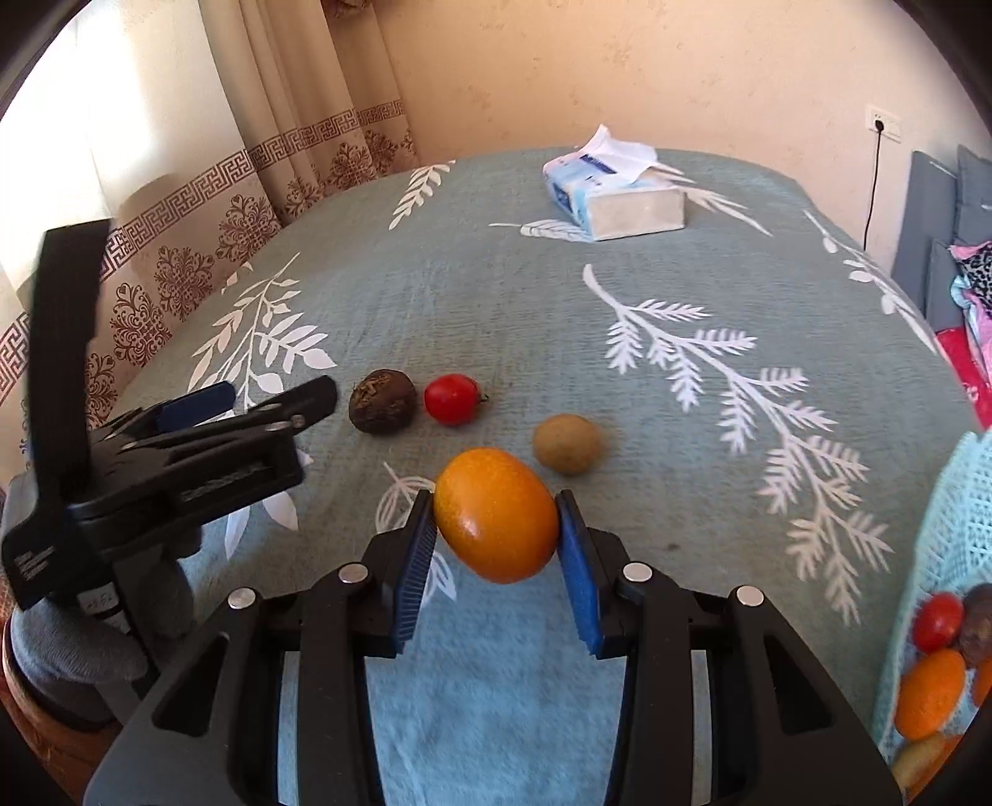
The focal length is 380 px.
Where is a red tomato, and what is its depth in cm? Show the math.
Location: (453, 398)
Endpoints: (426, 412), (479, 388)
Size in pixels = √((479 − 426)² + (412 − 388)²) = 58 px
Real size ≈ 2.9 cm
Depth = focal length × real size / size in pixels = 380 × 2.9 / 58 = 19.0 cm
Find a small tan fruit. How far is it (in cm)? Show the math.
Location: (568, 444)
Endpoints: (536, 427), (601, 460)
Size in pixels = √((601 − 536)² + (460 − 427)²) = 73 px
Real size ≈ 3.1 cm
Depth = focal length × real size / size in pixels = 380 × 3.1 / 73 = 16.1 cm
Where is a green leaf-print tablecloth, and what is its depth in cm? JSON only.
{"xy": [620, 297], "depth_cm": 23.5}
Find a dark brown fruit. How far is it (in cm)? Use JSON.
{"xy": [382, 402], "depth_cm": 19.1}
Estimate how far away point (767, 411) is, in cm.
15.9
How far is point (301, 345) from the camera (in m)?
0.28
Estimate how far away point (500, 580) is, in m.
0.11
